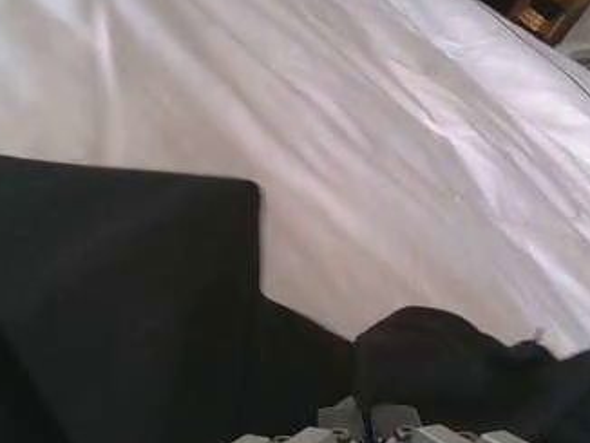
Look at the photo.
Quick one: depth of point (362, 33)? [cm] Answer in a sentence.
In camera coordinates, point (362, 33) has a depth of 91.9 cm.
depth check: point (357, 53) vs point (67, 386), which is farther
Answer in a sentence.
Ranking point (357, 53) and point (67, 386) by depth, the farther comes out as point (357, 53).
Checking: how far is point (212, 107) from point (301, 107)? [cm] Answer in a sentence.
The direct distance between point (212, 107) and point (301, 107) works out to 11.2 cm.
